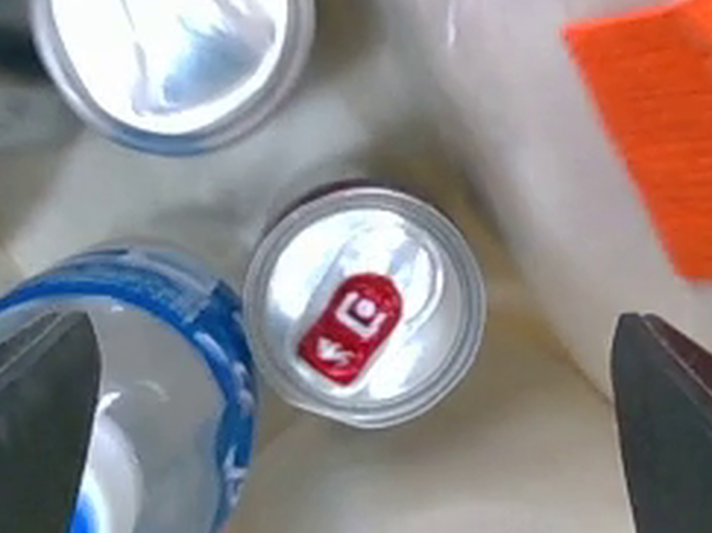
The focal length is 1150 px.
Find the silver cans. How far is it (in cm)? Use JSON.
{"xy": [364, 308], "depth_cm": 24.4}
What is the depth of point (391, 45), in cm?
36.0
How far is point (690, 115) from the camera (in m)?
0.141
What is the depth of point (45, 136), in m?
0.339
